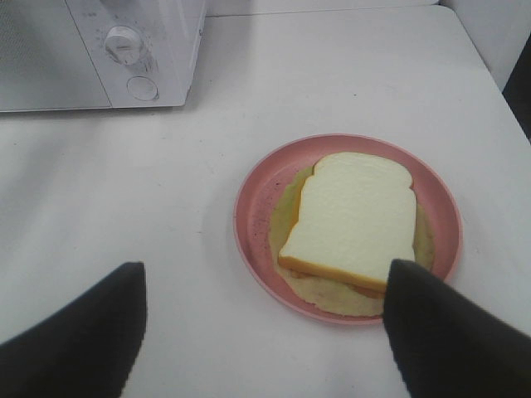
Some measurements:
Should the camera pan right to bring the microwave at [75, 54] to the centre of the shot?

No

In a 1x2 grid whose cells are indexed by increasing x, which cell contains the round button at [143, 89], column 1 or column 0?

Column 0

